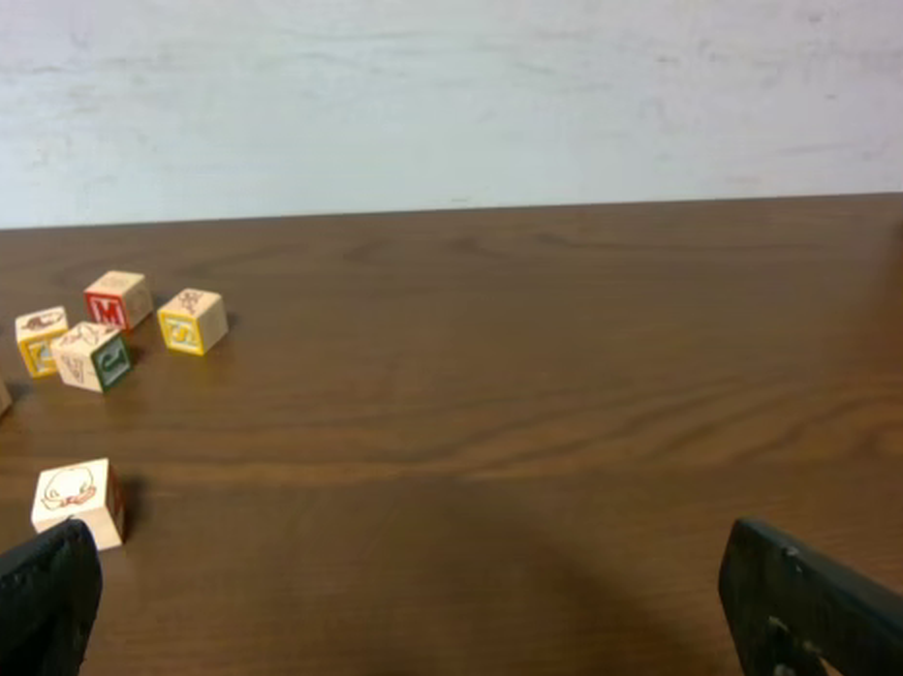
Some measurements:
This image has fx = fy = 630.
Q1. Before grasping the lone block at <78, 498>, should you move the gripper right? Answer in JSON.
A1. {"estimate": false}

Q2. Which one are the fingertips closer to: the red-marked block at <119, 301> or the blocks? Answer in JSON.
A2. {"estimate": "blocks"}

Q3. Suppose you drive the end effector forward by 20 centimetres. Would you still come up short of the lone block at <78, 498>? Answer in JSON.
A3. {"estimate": false}

